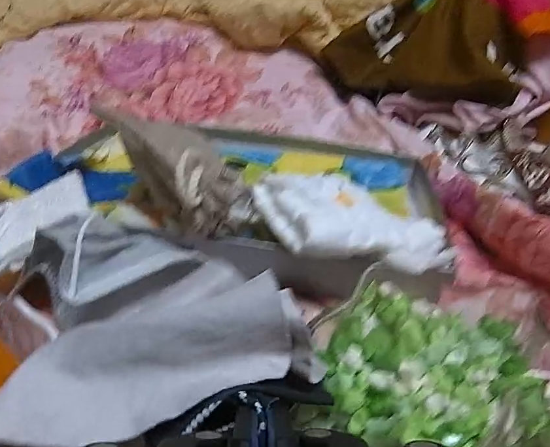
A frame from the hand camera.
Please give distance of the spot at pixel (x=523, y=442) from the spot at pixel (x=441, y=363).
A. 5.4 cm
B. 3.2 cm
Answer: A. 5.4 cm
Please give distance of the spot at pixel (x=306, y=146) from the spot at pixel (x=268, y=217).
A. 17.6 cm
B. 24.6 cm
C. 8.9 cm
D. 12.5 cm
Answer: B. 24.6 cm
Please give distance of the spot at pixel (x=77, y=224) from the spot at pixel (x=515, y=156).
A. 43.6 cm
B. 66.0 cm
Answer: A. 43.6 cm
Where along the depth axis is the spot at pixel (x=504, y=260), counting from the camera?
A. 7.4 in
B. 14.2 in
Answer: B. 14.2 in
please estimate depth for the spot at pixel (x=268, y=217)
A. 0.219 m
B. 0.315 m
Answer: B. 0.315 m
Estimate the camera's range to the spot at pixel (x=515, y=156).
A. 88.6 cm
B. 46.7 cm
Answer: B. 46.7 cm
